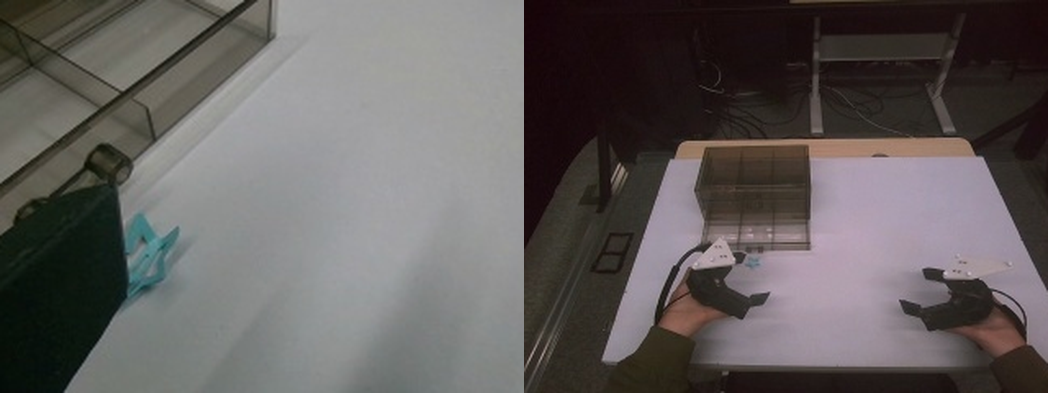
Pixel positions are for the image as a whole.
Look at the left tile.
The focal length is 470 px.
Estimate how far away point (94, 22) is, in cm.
21.0
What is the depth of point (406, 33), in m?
0.226
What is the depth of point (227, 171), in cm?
16.9
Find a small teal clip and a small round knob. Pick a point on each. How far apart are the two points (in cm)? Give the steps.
Small teal clip: pixel (147, 253), depth ≈ 14.6 cm
Small round knob: pixel (111, 165), depth ≈ 14.2 cm
Offset across the image ≈ 2.9 cm
Depth offset = 14.6 - 14.2 = 0.4 cm
Total distance = √(offset across the image² + depth offset²) = √(2.9² + 0.4²) = 2.9 cm
